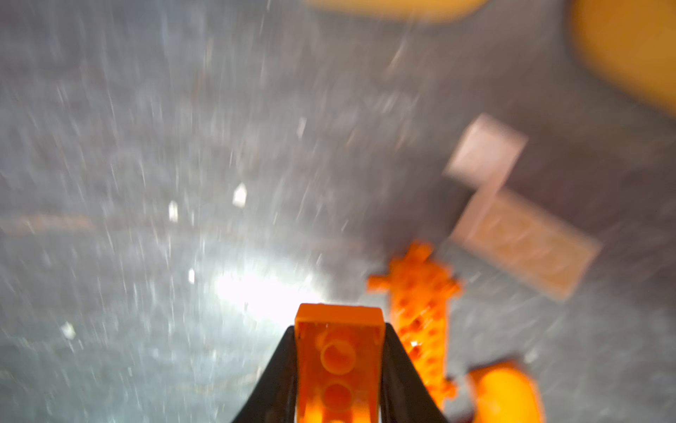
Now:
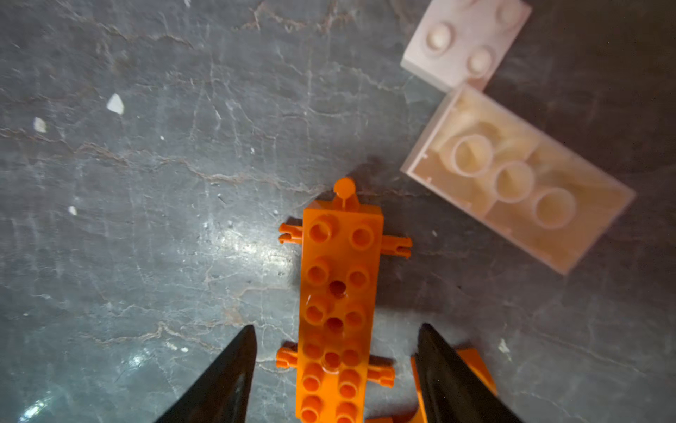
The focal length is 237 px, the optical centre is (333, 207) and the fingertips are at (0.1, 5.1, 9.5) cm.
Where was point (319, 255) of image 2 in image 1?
[405, 299]
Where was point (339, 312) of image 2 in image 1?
[420, 340]
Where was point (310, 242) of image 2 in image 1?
[399, 290]
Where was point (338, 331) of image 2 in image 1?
[419, 355]
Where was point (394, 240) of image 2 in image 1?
[451, 286]
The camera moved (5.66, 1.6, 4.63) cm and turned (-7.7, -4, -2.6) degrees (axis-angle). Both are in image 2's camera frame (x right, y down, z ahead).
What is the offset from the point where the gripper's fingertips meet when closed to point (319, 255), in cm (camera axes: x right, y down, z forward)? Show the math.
In image 1: (405, 299)
Lens distortion: small
Without the rotation = (405, 299) rotated by (7.7, 4, 2.6) degrees = (416, 269)
Disparity in x = 416 - 319 = 97 px
Pixels from centre = 416 - 333 = 83 px
Depth = (focal length * move right - pixels from centre * move ahead) / disparity = (237 * 5.66 - 83 * 4.63) / 97 = (1341.42 - 384.29) / 97 = 957.13 / 97 = 9.9 cm
Right of the camera ≈ -0.6 cm
Down from the camera ≈ 1.8 cm
Offset = (right, down, depth) - fingertips = (-0.6, 1.8, 9.9) - (0.1, 5.1, 9.5) = (-0.7, -3.3, 0.4) cm
Between the fingers? no
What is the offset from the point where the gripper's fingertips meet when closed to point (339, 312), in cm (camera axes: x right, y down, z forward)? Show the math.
In image 1: (420, 340)
Lens distortion: small
Without the rotation = (420, 340) rotated by (7.7, 4, 2.6) degrees = (428, 308)
Disparity in x = 428 - 339 = 89 px
Pixels from centre = 428 - 333 = 95 px
Depth = (focal length * move right - pixels from centre * move ahead) / disparity = (237 * 5.66 - 95 * 4.63) / 89 = (1341.42 - 439.85) / 89 = 901.57 / 89 = 10.1 cm
Right of the camera ≈ 0.3 cm
Down from the camera ≈ 4.2 cm
Offset = (right, down, depth) - fingertips = (0.3, 4.2, 10.1) - (0.1, 5.1, 9.5) = (0.2, -0.9, 0.6) cm
Between the fingers? maybe
